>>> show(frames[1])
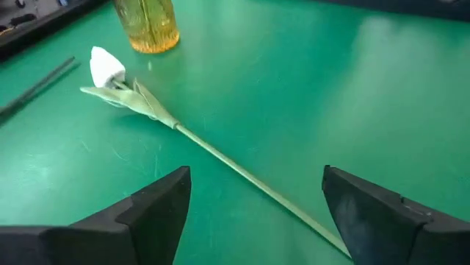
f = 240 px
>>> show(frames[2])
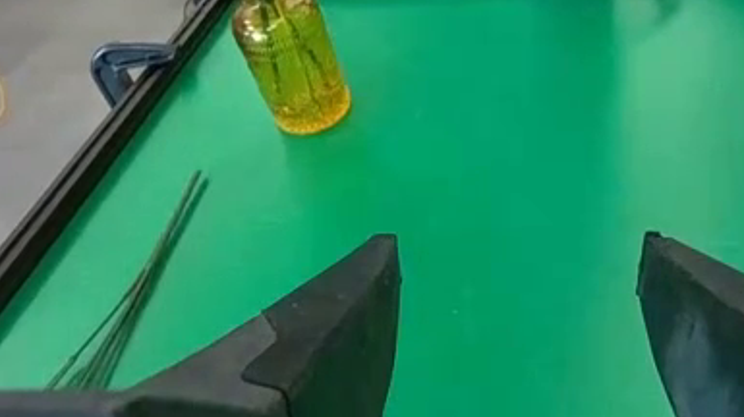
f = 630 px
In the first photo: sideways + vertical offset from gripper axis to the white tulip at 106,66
13.8 centimetres left / 3.9 centimetres up
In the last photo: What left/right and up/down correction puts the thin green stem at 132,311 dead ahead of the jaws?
21.8 centimetres left / 17.0 centimetres down
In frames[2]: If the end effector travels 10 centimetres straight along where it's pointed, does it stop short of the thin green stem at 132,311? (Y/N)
Y
